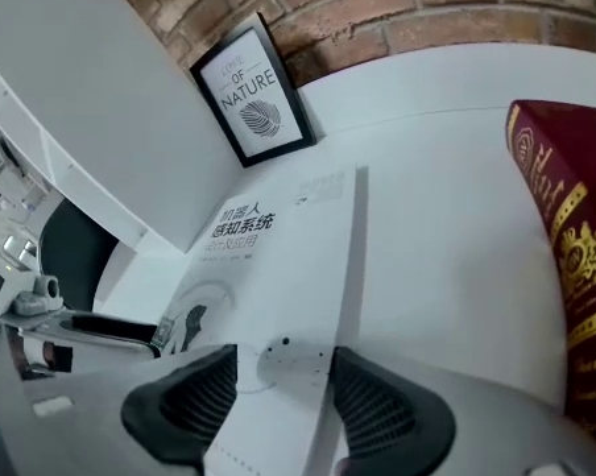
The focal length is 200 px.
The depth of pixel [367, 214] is 0.16 metres.
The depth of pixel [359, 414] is 0.07 metres.
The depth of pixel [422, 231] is 0.13 metres.
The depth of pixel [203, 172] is 0.30 metres.
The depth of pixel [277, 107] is 0.27 metres.
